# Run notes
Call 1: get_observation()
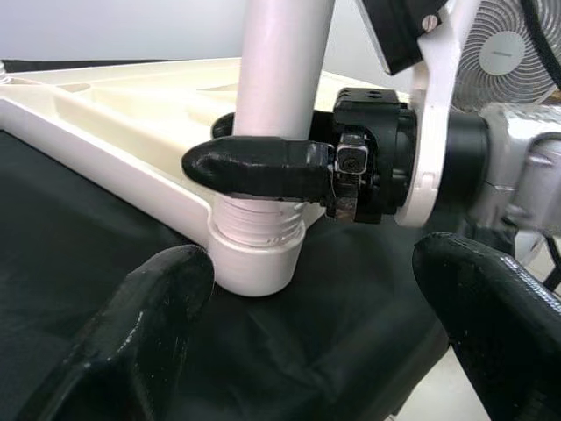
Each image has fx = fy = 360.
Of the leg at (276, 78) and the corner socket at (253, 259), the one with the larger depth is the corner socket.
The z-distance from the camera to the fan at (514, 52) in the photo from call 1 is 60.0 cm.
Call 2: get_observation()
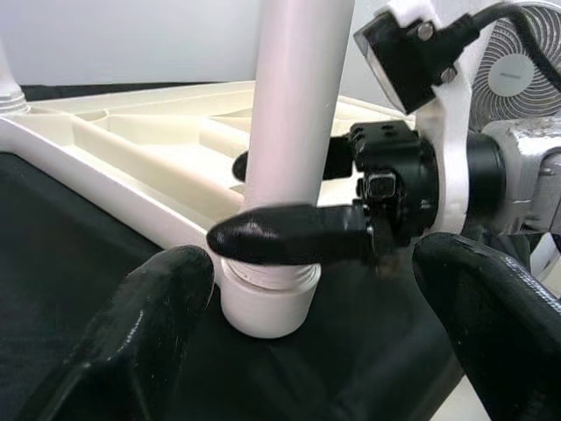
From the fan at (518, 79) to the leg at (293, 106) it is 65.4 cm.
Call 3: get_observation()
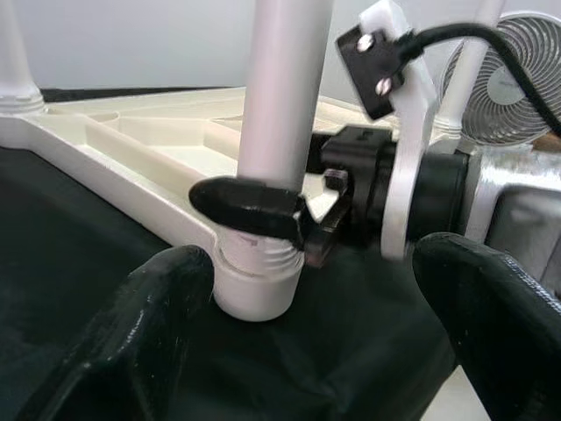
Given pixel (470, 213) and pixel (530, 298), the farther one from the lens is pixel (470, 213).
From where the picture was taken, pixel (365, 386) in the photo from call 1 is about 16.8 cm away.
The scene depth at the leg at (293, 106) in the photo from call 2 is 14.6 cm.
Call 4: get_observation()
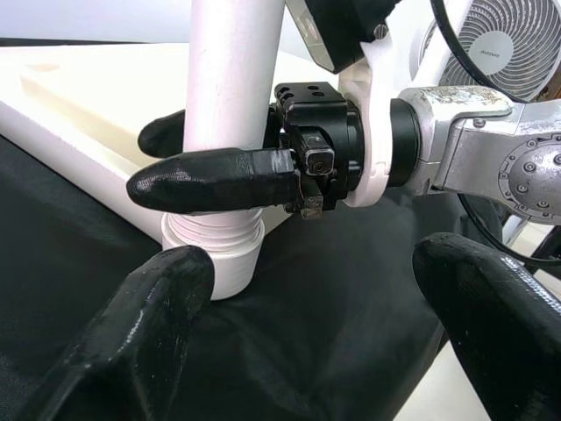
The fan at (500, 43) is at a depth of 59.7 cm.
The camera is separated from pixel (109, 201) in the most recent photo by 23.8 cm.
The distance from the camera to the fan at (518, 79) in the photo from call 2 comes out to 62.0 cm.
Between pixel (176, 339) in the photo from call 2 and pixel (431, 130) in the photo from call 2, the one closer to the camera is pixel (176, 339) in the photo from call 2.
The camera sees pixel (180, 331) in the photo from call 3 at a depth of 7.8 cm.
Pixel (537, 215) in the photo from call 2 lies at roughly 16.5 cm from the camera.
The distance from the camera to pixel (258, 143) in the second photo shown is 15.8 cm.
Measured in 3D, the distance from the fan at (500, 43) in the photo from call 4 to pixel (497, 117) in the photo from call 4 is 55.9 cm.
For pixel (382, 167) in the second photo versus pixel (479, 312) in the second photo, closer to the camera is pixel (479, 312) in the second photo.
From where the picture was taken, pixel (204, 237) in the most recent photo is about 18.8 cm away.
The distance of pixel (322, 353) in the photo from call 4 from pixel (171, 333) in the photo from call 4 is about 15.3 cm.
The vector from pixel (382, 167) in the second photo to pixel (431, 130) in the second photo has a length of 2.6 cm.
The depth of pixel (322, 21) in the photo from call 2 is 13.3 cm.
